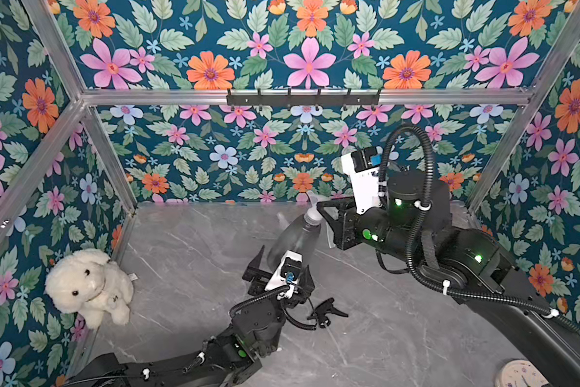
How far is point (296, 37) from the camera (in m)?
0.84
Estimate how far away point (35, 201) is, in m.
0.82
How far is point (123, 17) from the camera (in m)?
0.81
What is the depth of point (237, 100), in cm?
94.1
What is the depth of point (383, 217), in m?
0.51
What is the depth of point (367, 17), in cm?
81.2
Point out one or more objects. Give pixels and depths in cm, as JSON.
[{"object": "black hook rail", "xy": [349, 100], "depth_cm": 93.6}, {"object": "white plush teddy bear", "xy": [86, 282], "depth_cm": 83.5}]
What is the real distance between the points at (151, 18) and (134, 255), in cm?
64.6
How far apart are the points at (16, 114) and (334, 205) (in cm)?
70.1
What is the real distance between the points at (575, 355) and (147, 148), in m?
1.10
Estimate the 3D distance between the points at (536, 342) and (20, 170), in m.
0.96
